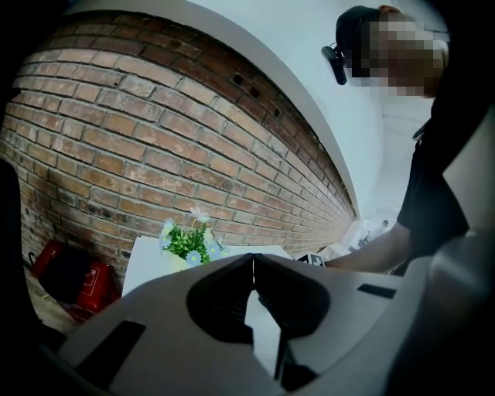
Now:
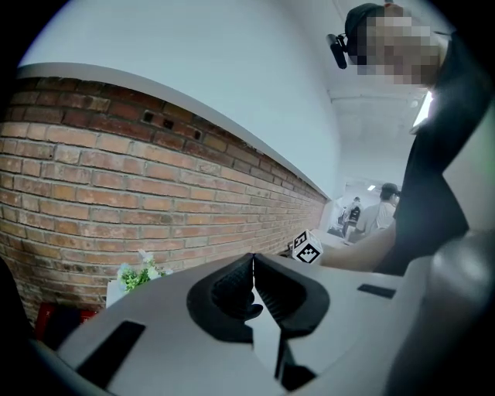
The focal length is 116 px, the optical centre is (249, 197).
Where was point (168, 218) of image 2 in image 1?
[229, 184]
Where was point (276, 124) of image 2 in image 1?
[345, 124]
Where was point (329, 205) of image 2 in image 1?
[357, 223]
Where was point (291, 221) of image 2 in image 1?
[322, 226]
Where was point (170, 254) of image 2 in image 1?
[216, 222]
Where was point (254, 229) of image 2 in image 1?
[294, 222]
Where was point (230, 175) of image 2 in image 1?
[293, 161]
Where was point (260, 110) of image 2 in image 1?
[337, 107]
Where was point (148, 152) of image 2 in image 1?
[231, 112]
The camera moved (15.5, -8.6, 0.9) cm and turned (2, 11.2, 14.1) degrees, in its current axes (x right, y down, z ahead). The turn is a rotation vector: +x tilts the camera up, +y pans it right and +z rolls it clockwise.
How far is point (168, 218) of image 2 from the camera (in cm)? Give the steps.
In image 1: (229, 184)
Lens distortion: too large to triangulate
Depth ≈ 40.3 cm
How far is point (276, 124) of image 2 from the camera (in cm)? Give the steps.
In image 1: (345, 124)
Lens distortion: too large to triangulate
Depth ≈ 51.6 cm
